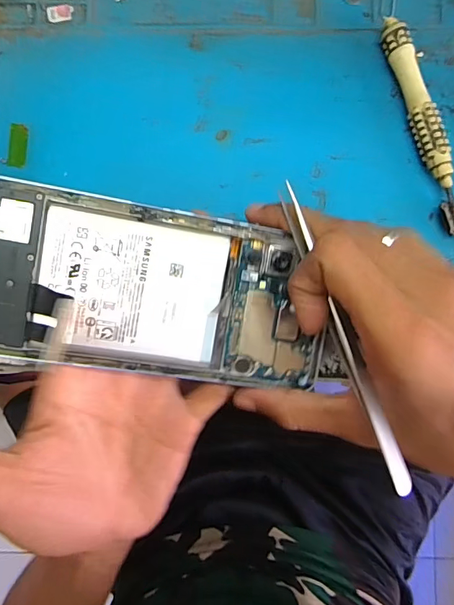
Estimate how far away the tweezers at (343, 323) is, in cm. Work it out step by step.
Edge pixels: (285, 189), (407, 496)
True size across the view ≈ 13.6 cm
Apparent size = √((407 − 285)² + (496 − 189)²) = 330 px
Focal length ≈ 410 px
Depth = focal length × true size ÷ apparent size = 410 × 13.6 ÷ 330 = 16.9 cm
